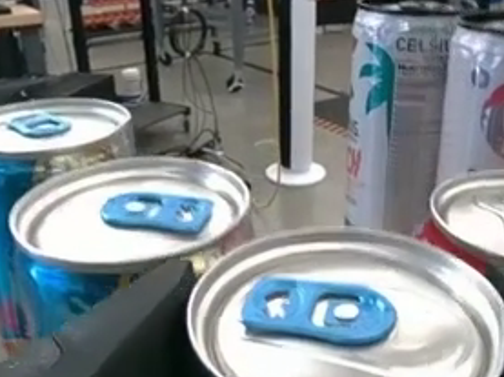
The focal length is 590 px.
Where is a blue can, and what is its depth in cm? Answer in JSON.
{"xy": [346, 328], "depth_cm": 8.7}
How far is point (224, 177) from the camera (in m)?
0.142
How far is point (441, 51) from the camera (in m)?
0.249
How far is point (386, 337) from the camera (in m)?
0.087
